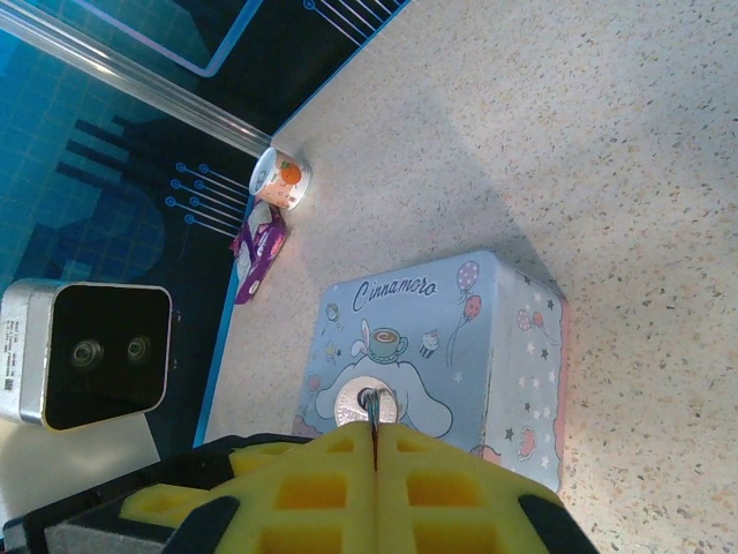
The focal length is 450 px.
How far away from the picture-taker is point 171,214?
79.5cm

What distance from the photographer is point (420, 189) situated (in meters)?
0.438

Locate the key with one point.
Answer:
(367, 402)

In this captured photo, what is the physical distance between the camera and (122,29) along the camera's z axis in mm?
727

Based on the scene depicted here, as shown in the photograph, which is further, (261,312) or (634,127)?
(261,312)

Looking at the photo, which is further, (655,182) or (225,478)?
(655,182)

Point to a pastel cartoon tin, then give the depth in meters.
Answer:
(461, 346), 0.235 meters

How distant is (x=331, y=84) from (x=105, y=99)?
15.46 inches

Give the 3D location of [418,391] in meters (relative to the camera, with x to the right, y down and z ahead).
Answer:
(0.026, 0.061, 0.250)

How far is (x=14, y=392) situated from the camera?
0.426ft

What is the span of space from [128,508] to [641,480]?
22.5cm

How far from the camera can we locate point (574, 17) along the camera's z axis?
1.149 feet

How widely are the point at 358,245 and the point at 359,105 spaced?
0.228m

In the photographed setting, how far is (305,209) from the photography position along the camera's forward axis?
0.643 metres

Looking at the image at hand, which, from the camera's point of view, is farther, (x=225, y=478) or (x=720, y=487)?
(x=720, y=487)

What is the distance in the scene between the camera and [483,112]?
40.1cm

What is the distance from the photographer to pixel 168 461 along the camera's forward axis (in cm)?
14.8

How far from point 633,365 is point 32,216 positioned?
77.9cm

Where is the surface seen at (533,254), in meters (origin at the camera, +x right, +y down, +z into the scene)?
(0.112, -0.019, 0.312)
